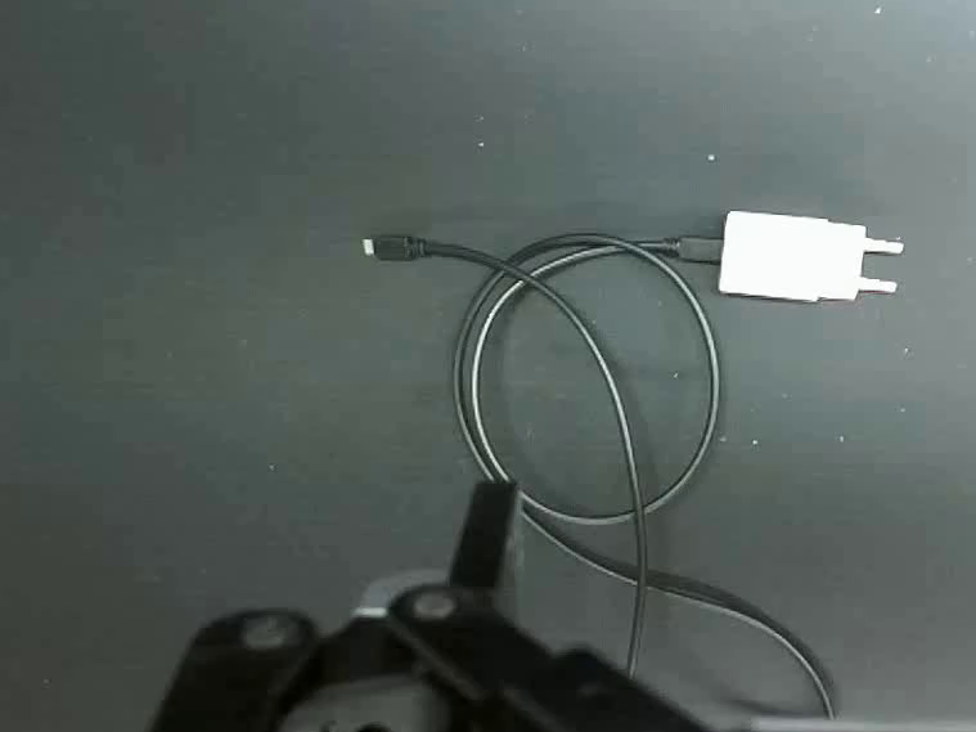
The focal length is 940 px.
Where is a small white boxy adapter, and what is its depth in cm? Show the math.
Position in the image: (794, 255)
Edges: (807, 300), (815, 218)
Size in the image = √((815 − 807)² + (300 − 218)²) = 82 px
Actual size ≈ 4.0 cm
Distance = focal length × actual size ÷ size in the image = 940 × 4.0 ÷ 82 = 45.9 cm
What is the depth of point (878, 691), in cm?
54.4
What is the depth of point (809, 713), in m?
0.557
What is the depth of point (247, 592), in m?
0.619
